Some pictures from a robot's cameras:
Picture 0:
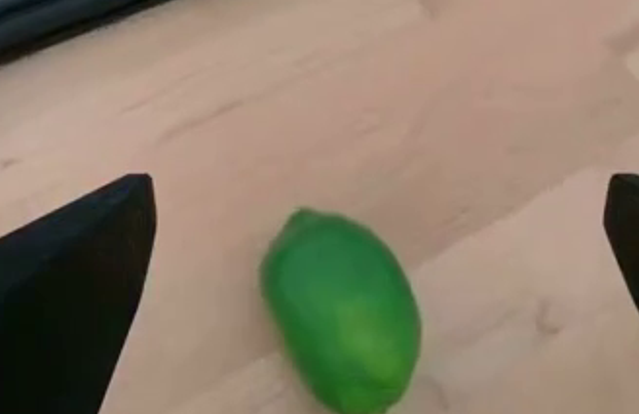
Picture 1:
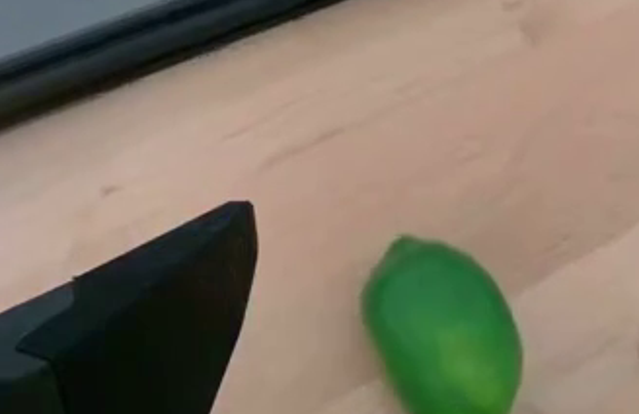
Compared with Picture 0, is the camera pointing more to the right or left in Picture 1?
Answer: left
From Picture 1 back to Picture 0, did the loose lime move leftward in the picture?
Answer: yes
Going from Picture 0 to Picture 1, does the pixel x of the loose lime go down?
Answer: no
